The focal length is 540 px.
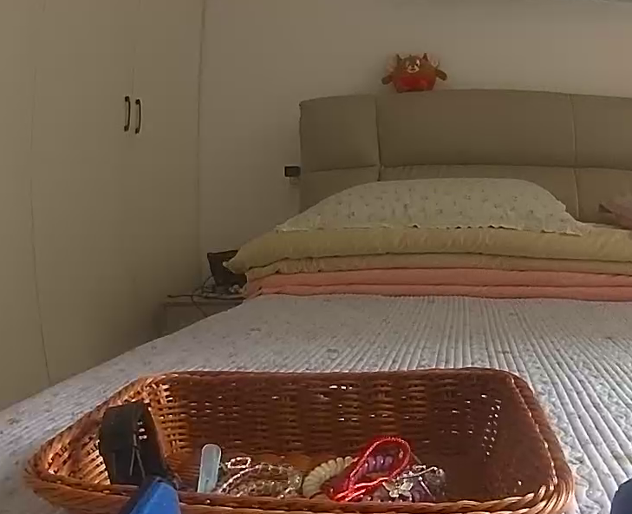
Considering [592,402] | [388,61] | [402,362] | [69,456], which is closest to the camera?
[69,456]

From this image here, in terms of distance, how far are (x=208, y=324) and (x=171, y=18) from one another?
1.55 m

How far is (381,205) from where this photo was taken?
4.306 feet

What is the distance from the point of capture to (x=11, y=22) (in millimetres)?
1211

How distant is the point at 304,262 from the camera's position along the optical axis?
1295 mm

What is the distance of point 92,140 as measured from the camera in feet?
5.27

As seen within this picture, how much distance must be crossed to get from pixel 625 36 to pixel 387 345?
1.71 m

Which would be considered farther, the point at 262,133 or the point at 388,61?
the point at 262,133

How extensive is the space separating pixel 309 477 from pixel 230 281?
6.080ft

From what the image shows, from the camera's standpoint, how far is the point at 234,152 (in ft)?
7.18

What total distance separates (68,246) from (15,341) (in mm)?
346

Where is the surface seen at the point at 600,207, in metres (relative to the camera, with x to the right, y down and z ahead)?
(0.880, -0.182, 1.515)

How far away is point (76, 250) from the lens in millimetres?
1542

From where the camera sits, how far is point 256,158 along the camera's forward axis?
7.088 ft

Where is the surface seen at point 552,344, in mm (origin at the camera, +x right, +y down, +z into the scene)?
(337, 119, 706)

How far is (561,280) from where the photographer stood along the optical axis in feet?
3.65

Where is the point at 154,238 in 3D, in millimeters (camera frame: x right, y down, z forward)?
(-606, -82, 1957)

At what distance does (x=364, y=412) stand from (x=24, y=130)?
1.37m

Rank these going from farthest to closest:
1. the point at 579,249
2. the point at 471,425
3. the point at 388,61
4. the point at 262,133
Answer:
the point at 262,133 > the point at 388,61 > the point at 579,249 > the point at 471,425

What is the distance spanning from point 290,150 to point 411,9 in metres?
0.73

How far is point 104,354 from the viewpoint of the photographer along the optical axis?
164.5 cm

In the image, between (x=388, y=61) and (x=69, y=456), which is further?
(x=388, y=61)

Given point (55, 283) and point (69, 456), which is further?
point (55, 283)
